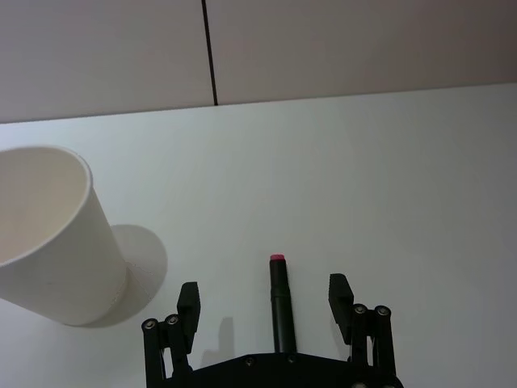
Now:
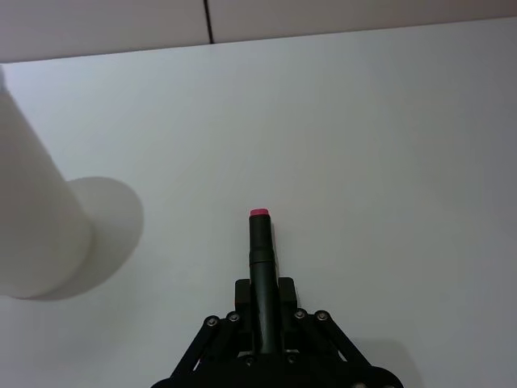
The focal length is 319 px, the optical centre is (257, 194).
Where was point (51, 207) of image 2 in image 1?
[109, 258]
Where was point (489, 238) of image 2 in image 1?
[439, 272]
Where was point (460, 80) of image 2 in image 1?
[420, 138]
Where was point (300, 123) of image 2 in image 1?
[291, 177]
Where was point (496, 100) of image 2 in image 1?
[447, 156]
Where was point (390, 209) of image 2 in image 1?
[363, 250]
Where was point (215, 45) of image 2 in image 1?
[218, 107]
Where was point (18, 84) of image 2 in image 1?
[52, 140]
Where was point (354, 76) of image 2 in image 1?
[334, 135]
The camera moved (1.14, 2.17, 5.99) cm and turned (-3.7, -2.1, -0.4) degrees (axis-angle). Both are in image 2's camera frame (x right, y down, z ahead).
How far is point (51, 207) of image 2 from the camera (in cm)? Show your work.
Same point in image 1: (109, 258)
Lens distortion: small
With the camera's turn undone = (109, 258) rotated by (3.7, 2.1, 0.4) degrees = (124, 235)
Disparity in x = 124 − 51 = 73 px
Pixels from centre = 124 − 257 = -133 px
Depth = (focal length × move right − pixels from centre × move ahead) / disparity = (319 × 1.14 − (-133) × 5.99) / 73 = (363.66 − (-796.67)) / 73 = 1160.33 / 73 = 15.9 cm
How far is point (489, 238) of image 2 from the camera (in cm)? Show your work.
Same point in image 1: (439, 272)
Lens distortion: small
With the camera's turn undone = (439, 272) rotated by (3.7, 2.1, 0.4) degrees = (452, 253)
Disparity in x = 452 − 489 = -37 px
Pixels from centre = 452 − 257 = 195 px
Depth = (focal length × move right − pixels from centre × move ahead) / disparity = (319 × 1.14 − 195 × 5.99) / (-37) = (363.66 − 1168.05) / (-37) = -804.39 / (-37) = 21.7 cm
